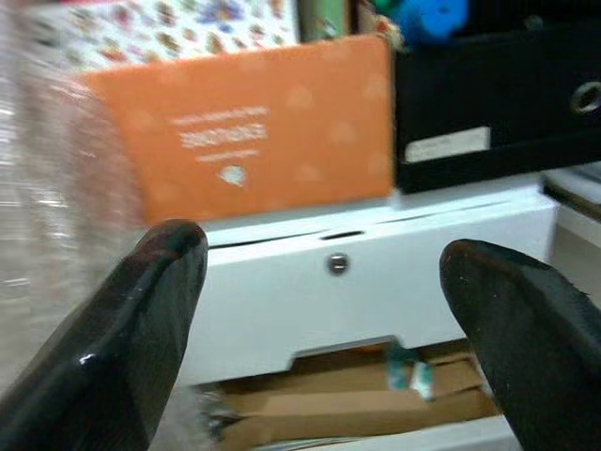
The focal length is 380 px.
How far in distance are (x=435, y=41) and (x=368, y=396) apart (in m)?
0.412

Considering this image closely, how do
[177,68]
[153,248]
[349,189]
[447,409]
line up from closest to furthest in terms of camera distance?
[153,248], [177,68], [349,189], [447,409]

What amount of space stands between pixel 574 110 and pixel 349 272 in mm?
225

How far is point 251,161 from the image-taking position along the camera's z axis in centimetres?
30.9

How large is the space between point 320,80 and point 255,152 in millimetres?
75

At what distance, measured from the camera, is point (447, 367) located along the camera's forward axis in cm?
51.0

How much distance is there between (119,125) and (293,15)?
15.7 centimetres

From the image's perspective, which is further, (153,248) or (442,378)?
(442,378)

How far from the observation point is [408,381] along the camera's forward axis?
49.6 centimetres

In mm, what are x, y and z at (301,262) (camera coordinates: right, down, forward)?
(-1, 34, 339)

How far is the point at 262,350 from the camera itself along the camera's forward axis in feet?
1.248

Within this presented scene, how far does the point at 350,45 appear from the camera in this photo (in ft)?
0.904

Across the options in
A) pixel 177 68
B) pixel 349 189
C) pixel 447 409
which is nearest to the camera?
pixel 177 68

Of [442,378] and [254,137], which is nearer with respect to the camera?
[254,137]

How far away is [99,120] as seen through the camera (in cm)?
28.4

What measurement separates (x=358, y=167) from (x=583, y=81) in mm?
184

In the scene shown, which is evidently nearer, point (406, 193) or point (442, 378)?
point (406, 193)

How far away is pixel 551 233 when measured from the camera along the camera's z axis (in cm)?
35.5

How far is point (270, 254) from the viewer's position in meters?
0.333

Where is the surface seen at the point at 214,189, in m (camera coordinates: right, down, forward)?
(-0.073, -0.029, 0.318)

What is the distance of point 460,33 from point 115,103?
0.259 metres

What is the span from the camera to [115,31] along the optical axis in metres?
0.287

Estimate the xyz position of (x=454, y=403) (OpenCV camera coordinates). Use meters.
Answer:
(0.196, 0.231, 0.489)
